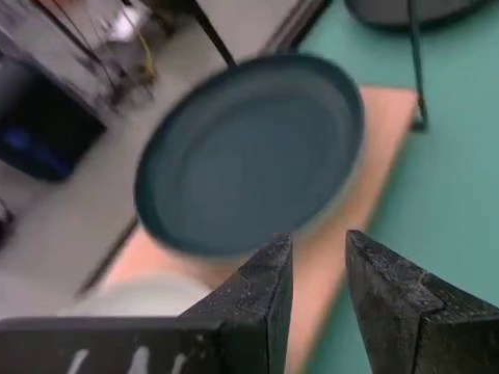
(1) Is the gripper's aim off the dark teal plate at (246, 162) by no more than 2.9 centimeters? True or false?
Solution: false
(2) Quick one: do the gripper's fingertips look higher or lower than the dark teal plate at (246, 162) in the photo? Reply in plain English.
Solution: In the photo, the gripper's fingertips appear lower than the dark teal plate at (246, 162).
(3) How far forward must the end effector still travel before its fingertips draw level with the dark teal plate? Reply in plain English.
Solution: Only counting the approach direction, the dark teal plate is forward of the fingertip plane by 18.3 centimeters.
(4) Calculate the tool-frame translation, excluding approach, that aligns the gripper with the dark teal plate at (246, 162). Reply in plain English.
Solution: The in-plane displacement from the gripper axis to the dark teal plate at (246, 162) amounts to 5.0 centimeters to the left and 2.1 centimeters down.
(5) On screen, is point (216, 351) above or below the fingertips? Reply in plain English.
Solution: Point (216, 351) appears below the fingertips in the shot.
